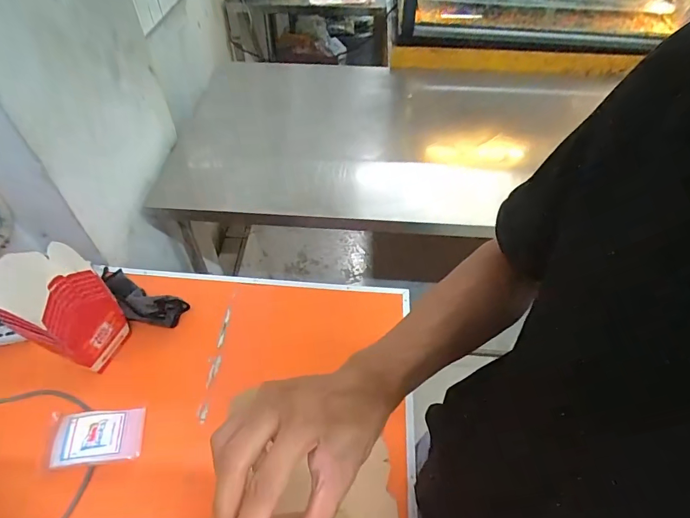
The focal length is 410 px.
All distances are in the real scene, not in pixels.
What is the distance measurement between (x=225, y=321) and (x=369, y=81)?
35.90 inches

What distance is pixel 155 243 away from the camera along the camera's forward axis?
97.4 cm

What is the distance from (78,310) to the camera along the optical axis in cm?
58.3

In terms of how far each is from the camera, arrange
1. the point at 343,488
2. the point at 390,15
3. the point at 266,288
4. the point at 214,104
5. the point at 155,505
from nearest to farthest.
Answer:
1. the point at 343,488
2. the point at 155,505
3. the point at 266,288
4. the point at 214,104
5. the point at 390,15

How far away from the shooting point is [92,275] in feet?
1.934

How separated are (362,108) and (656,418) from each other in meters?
1.107

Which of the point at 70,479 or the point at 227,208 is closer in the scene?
the point at 70,479

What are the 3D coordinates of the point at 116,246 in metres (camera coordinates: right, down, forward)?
(-0.484, -0.026, 0.841)

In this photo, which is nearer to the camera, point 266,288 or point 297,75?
point 266,288

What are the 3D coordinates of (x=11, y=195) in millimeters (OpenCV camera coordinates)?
(-579, -110, 683)

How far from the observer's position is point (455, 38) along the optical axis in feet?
4.350

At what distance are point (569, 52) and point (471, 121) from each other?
13.13 inches

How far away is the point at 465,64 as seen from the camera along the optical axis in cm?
134.4

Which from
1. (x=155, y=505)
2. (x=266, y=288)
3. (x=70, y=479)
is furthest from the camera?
(x=266, y=288)

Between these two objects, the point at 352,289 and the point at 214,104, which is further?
the point at 214,104

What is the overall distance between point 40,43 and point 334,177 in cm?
64.2

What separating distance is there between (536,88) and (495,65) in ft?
0.481

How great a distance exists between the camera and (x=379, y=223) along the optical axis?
94.2 centimetres

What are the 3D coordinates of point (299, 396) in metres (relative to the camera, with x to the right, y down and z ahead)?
(-0.031, 0.093, 0.277)

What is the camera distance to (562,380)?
40.6 cm

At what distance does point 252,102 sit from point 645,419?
112.1 centimetres

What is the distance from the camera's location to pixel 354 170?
106.3 centimetres

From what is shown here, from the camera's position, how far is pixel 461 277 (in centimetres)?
42.9
